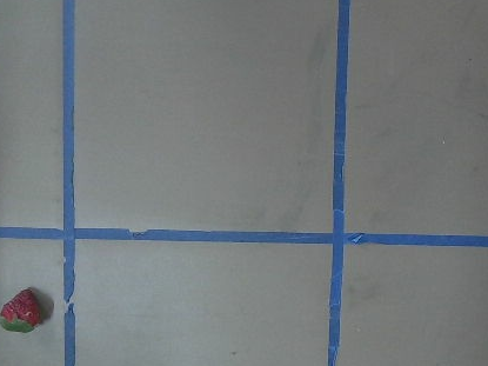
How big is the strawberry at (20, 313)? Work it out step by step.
Physical size ≈ 3.1 cm
Edges: (10, 301), (34, 329)
Size in the image = √((34 − 10)² + (329 − 301)²) = 37 px
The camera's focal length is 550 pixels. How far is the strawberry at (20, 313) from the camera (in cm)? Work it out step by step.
Depth = focal length × physical size / size in the image = 550 × 3.1 / 37 = 46.1 cm
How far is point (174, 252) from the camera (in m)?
0.497
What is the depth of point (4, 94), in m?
0.481
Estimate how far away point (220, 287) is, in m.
0.501
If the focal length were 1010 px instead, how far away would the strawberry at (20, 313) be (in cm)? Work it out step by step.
Depth = focal length × physical size / size in the image = 1010 × 3.1 / 37 = 84.6 cm
